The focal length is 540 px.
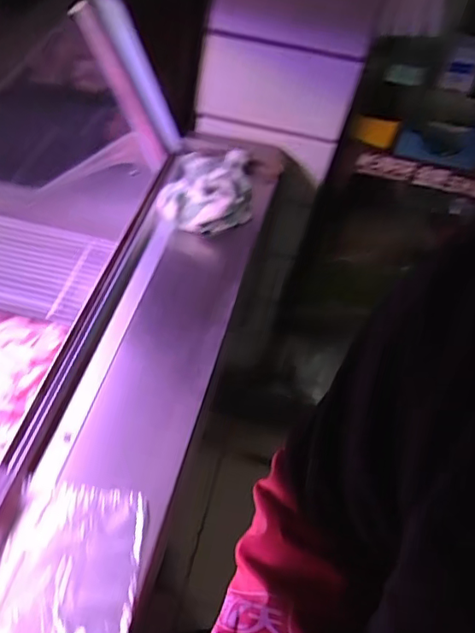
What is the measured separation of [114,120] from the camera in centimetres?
178.0

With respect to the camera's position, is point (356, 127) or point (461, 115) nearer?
point (356, 127)

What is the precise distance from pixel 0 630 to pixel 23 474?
18.8 centimetres

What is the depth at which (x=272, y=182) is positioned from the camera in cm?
120.5

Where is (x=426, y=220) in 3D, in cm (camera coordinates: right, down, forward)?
(48.3, -23.1, 163.2)

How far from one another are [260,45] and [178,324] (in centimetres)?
50.7

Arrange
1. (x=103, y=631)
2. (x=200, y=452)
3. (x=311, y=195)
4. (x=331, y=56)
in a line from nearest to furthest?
1. (x=103, y=631)
2. (x=331, y=56)
3. (x=311, y=195)
4. (x=200, y=452)

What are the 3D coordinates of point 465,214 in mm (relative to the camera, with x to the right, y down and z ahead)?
(598, -251, 1694)

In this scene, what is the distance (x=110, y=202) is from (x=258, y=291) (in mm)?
463

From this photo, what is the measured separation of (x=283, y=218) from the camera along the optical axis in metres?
1.37

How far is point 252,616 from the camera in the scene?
345mm

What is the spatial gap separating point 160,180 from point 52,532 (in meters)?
0.71

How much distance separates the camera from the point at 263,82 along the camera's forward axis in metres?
1.14

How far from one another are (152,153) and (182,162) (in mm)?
90

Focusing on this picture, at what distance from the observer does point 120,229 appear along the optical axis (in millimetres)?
1526

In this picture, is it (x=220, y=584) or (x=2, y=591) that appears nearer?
(x=2, y=591)

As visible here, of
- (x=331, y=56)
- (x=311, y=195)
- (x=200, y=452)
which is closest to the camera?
(x=331, y=56)

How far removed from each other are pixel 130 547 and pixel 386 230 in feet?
3.92

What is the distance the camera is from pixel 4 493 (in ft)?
1.92

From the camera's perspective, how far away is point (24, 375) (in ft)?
3.30

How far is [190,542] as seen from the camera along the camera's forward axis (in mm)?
1413

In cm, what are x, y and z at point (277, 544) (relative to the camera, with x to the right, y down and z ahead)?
(2.8, 16.1, 36.9)

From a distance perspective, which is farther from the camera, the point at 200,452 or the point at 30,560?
the point at 200,452
